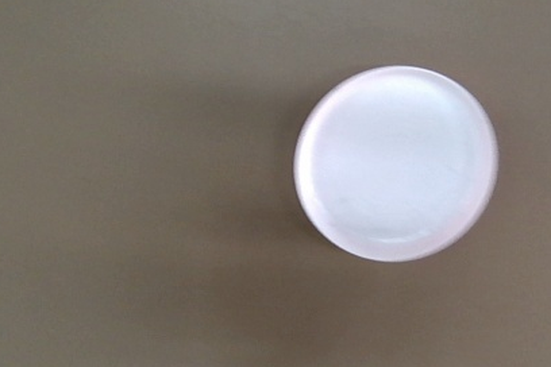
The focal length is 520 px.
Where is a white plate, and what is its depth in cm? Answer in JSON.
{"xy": [397, 149], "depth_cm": 49.2}
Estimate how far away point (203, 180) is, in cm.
49.3
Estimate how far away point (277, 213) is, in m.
0.512
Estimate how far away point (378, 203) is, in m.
0.512
